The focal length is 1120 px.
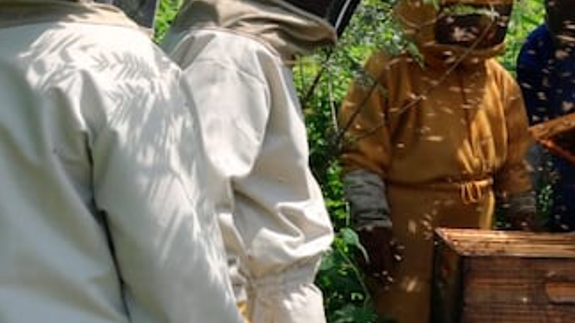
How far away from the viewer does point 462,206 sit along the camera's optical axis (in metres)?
4.67

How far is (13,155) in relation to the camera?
1953 mm

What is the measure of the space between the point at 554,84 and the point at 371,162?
1228mm

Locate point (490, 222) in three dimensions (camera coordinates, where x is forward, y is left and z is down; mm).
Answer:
(4781, -874, 264)

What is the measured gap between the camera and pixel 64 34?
202 cm

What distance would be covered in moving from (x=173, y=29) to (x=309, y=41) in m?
0.39

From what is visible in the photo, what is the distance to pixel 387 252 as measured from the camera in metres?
4.55

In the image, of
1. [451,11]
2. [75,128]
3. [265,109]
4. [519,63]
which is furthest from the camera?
[519,63]

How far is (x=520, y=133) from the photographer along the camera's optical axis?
4.86 metres

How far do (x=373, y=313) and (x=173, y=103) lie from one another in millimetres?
2257

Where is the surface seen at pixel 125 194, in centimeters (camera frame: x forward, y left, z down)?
(197, 28, 6)

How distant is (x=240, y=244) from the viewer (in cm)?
285

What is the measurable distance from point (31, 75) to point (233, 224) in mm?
967

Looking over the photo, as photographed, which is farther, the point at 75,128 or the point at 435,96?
the point at 435,96

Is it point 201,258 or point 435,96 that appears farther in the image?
point 435,96

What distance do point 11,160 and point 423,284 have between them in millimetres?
2956

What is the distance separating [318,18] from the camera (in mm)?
3144

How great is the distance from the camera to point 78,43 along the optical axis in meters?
2.02

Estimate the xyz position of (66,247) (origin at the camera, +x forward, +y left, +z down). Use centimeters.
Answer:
(198, 38, 15)

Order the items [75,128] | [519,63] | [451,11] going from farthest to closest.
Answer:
[519,63]
[451,11]
[75,128]

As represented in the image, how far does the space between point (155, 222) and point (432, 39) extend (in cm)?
279

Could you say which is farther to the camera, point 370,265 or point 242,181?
point 370,265

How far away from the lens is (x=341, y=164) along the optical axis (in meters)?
4.71
